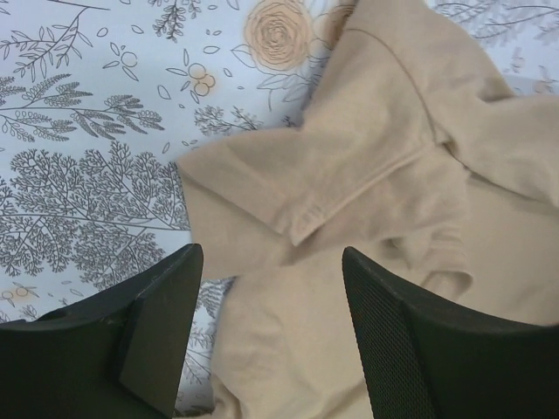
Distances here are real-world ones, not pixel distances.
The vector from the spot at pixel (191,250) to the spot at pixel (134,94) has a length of 0.11 m.
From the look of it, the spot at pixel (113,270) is 0.23 m from the camera.
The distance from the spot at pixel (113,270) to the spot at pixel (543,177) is 0.32 m.
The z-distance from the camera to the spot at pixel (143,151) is 0.20 m.
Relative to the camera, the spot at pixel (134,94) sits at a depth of 0.19 m.
